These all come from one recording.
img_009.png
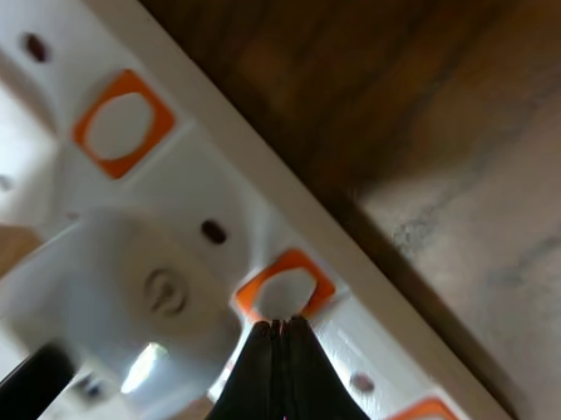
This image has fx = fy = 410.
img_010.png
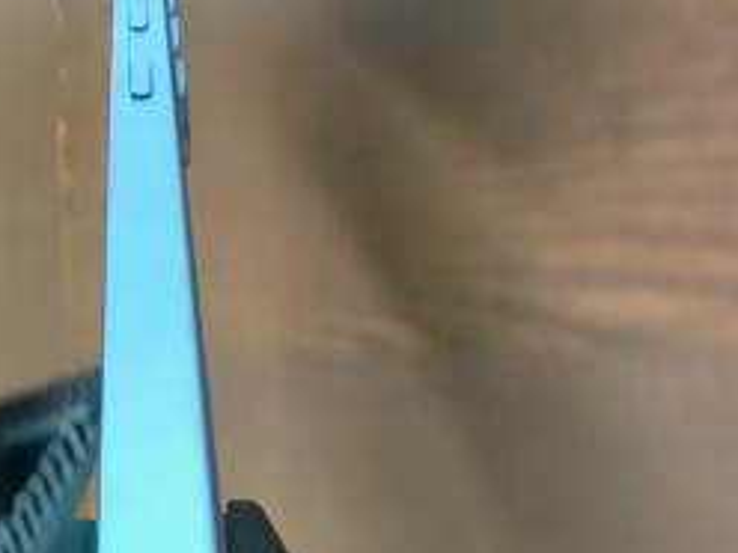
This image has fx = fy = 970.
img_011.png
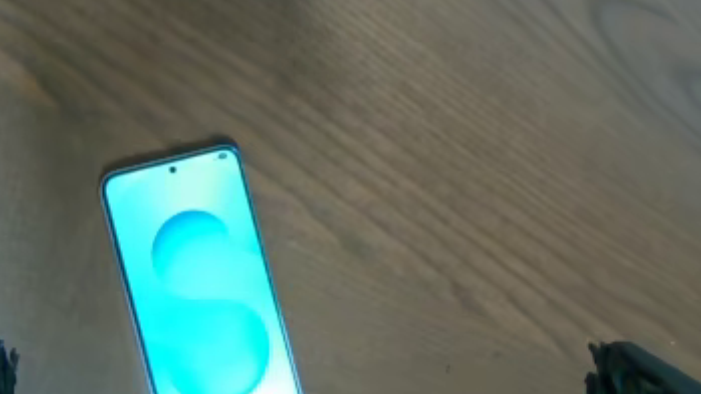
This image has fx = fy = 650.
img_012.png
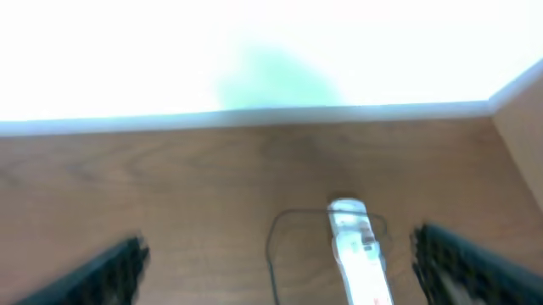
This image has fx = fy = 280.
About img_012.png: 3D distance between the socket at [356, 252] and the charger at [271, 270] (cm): 14.0
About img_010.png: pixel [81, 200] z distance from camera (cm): 81.2
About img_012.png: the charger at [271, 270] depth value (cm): 45.5
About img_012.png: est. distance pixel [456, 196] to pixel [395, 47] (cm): 32.8
